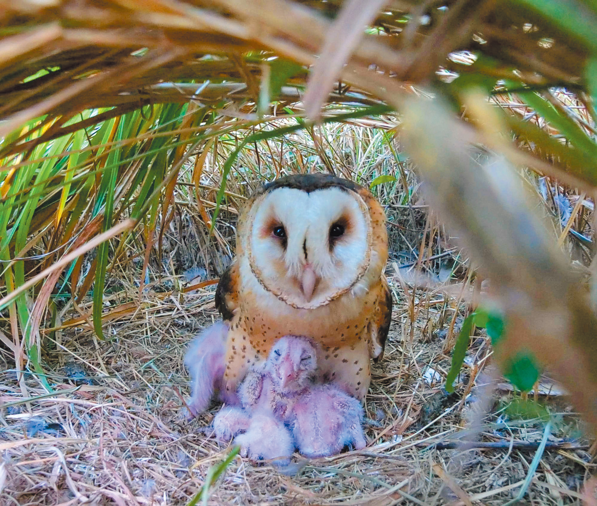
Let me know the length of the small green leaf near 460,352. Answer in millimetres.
approximately 75 mm
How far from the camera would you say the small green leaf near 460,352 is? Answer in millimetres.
approximately 523 mm
